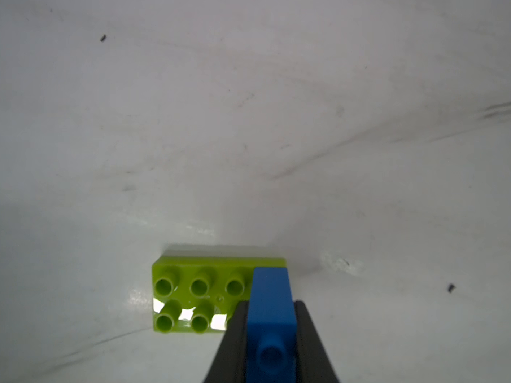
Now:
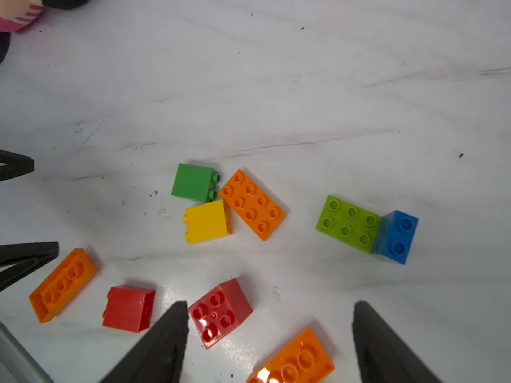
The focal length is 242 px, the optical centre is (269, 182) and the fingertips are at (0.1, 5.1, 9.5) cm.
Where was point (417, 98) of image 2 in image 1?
[372, 184]
